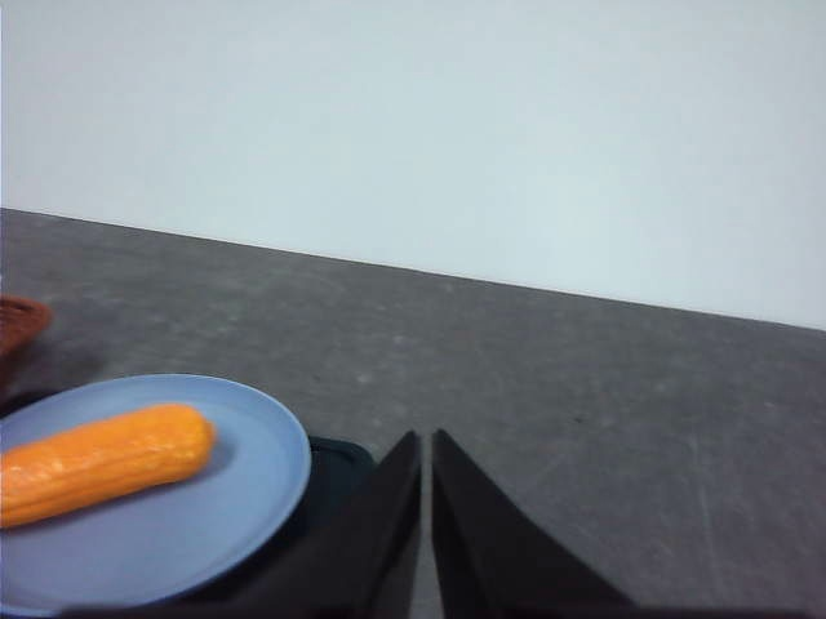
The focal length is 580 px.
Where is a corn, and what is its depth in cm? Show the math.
Position in the image: (101, 461)
Endpoints: (91, 422), (113, 499)
Size in pixels = √((113 - 91)² + (499 - 422)²) = 80 px
Real size ≈ 4.6 cm
Depth = focal length × real size / size in pixels = 580 × 4.6 / 80 = 33.4 cm
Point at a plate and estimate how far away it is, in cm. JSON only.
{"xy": [245, 490], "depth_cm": 36.0}
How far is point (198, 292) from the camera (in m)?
0.641
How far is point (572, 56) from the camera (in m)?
0.643
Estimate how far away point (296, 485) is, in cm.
34.4
